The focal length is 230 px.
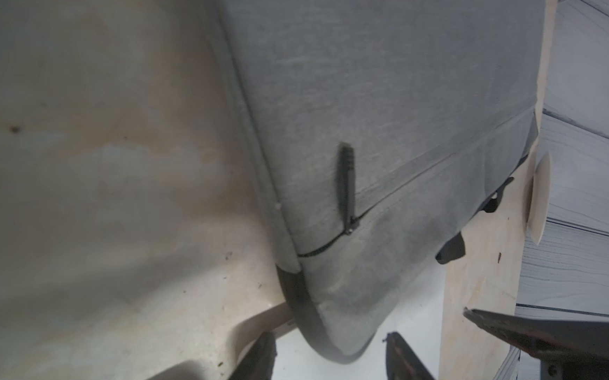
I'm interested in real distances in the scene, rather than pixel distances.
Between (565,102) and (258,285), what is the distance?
2.282 feet

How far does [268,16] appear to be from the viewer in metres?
0.072

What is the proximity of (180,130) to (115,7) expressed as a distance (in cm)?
4.0

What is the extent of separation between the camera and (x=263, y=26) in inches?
2.81

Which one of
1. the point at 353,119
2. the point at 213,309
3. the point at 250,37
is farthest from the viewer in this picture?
the point at 213,309

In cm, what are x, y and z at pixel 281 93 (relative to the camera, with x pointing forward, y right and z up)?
(7.6, -0.7, 2.8)

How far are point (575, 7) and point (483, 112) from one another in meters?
0.560

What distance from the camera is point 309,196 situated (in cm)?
8.7

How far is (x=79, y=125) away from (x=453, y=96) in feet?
0.583

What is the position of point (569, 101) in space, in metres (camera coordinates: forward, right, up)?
(0.455, 0.551, 0.173)

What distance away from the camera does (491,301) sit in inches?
15.27

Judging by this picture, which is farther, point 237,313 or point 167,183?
point 237,313

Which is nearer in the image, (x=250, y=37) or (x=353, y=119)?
(x=250, y=37)

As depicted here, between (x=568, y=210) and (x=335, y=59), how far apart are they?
68.5cm

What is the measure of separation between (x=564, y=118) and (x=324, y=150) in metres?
0.671

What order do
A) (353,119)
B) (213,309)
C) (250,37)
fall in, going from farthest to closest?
(213,309)
(353,119)
(250,37)

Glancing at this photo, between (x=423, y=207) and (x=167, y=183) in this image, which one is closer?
(x=167, y=183)

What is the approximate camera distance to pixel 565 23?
1.483 feet

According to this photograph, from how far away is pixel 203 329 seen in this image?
0.112 m

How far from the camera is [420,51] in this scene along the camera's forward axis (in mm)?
114

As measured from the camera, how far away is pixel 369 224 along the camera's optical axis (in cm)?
10.7

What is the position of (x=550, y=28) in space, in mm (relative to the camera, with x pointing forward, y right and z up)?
(422, 465, 286)

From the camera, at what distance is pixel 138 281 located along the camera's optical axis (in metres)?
0.097
